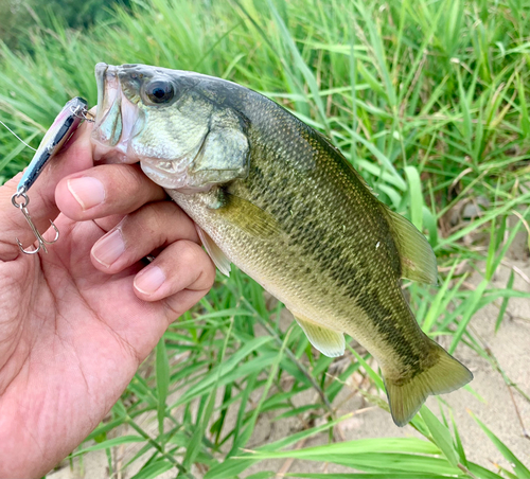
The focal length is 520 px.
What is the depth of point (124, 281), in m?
0.219
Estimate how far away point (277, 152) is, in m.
0.201
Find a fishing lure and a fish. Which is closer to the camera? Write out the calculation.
Fishing lure: pixel (42, 160), depth ≈ 17.2 cm
Fish: pixel (283, 216), depth ≈ 20.3 cm
Depths: 17.2 < 20.3
Closer to the camera: fishing lure
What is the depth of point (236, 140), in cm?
19.8
